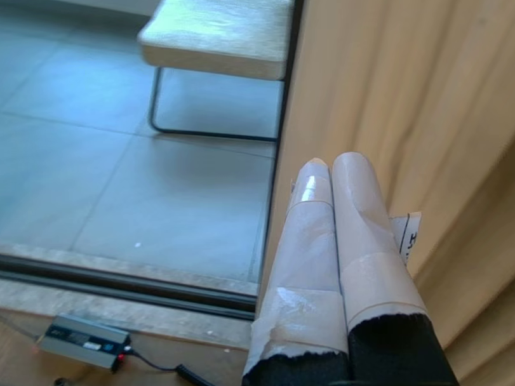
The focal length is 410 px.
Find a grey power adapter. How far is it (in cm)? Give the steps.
Position in the image: (83, 341)
Opposite edges: (47, 329), (128, 354)
Size in the image = sqrt((128 - 47)^2 + (354 - 329)^2) = 85 px
True size ≈ 23.5 cm
Depth = focal length * true size / size in the image = 410 * 23.5 / 85 = 113.4 cm
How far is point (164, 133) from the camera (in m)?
1.783
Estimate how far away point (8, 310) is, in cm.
118.2
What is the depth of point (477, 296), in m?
0.466
